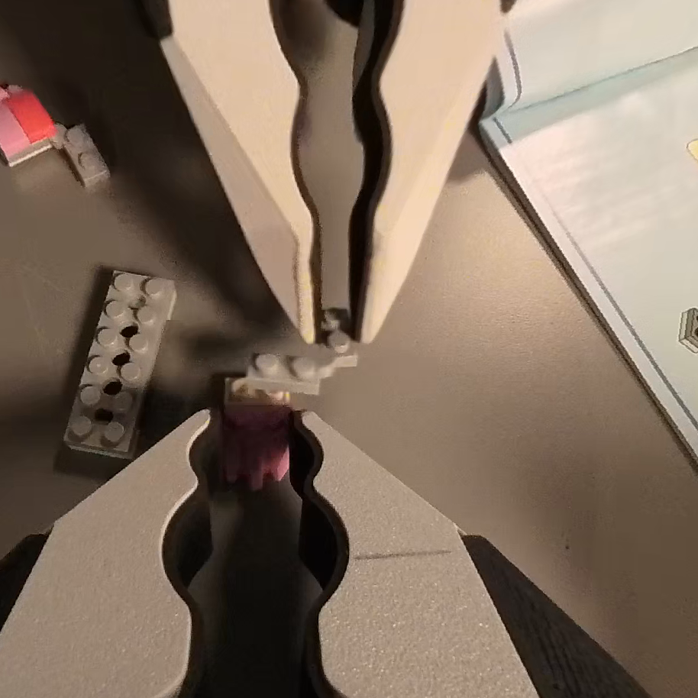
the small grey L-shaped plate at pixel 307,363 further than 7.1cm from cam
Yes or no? Yes
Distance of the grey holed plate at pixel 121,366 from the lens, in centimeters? 15
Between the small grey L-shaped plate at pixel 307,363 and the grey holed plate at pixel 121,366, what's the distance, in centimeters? 5
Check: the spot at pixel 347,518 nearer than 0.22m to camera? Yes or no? Yes
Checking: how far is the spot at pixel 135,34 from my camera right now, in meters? 0.21
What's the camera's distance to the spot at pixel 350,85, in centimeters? 21
